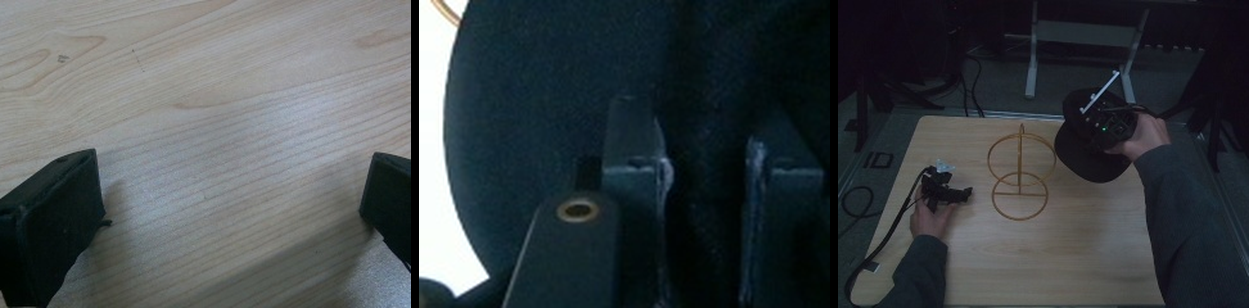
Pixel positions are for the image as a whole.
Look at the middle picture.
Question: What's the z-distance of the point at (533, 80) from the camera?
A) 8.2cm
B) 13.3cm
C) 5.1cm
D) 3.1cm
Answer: B

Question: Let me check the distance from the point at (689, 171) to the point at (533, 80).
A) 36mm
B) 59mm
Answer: B

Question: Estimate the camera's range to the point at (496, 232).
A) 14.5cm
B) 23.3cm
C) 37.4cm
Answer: A

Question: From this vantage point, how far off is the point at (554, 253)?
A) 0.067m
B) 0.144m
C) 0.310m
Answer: A

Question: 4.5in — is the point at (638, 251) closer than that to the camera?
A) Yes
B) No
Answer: A

